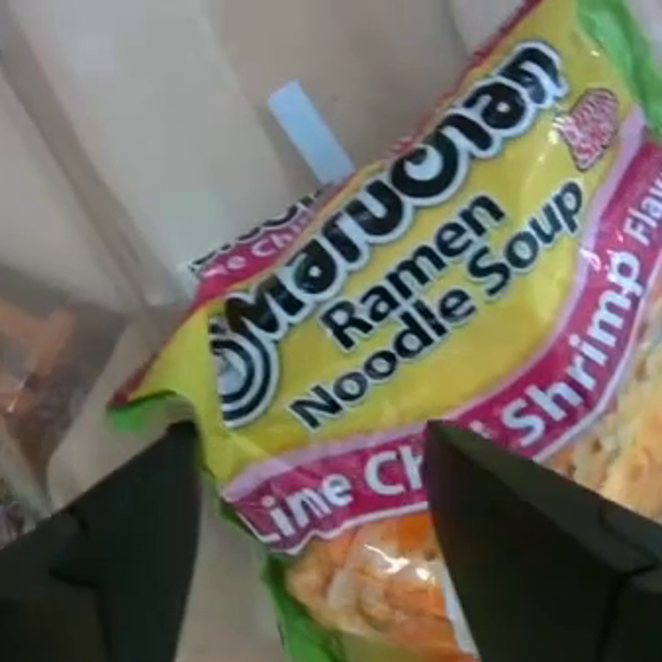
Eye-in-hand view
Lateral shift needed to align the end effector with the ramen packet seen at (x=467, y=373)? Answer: Right by 2.6 centimeters
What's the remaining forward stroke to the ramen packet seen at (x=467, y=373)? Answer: 1.3 centimeters
